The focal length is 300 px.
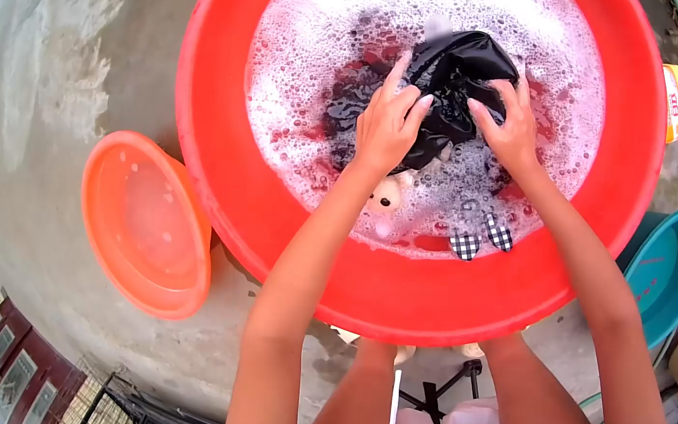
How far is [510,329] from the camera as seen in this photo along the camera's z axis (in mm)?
304

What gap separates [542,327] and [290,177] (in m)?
0.605

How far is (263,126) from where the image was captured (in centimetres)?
37.8

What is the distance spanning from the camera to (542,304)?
0.963ft

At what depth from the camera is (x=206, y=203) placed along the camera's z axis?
31.5cm

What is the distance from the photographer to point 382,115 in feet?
1.062

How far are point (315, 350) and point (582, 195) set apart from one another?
1.987 feet

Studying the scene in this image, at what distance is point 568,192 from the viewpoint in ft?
1.097

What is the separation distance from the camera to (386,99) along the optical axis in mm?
324

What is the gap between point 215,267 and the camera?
61.5 cm

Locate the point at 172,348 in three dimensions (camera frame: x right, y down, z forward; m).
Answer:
(-0.544, 0.416, 0.764)

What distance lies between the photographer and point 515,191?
35.5 centimetres

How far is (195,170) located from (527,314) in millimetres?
429

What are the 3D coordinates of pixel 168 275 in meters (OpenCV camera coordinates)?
(-0.359, 0.126, 0.534)

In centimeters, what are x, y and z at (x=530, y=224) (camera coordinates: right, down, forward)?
(27.9, 1.7, 37.2)

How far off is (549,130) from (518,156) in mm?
81

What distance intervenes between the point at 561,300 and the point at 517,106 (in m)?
0.249

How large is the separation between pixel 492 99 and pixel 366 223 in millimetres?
248
